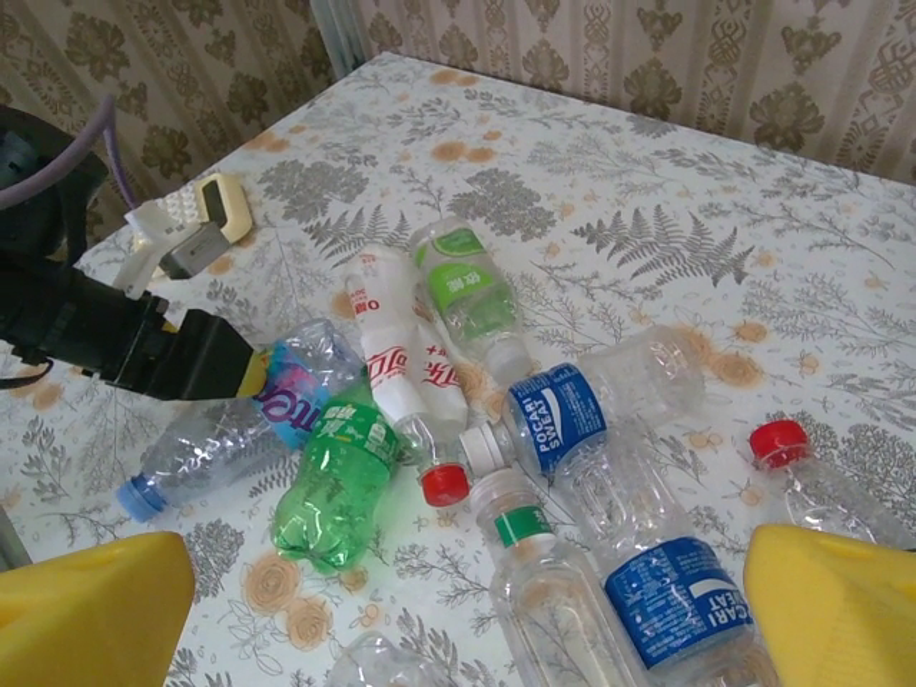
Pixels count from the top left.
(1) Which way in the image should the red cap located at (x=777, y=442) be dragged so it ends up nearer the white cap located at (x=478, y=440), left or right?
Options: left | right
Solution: left
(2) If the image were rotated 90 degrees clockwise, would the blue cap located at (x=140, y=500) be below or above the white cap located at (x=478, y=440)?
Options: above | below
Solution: above
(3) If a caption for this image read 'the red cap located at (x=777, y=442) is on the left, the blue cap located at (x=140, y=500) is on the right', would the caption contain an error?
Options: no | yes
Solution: yes
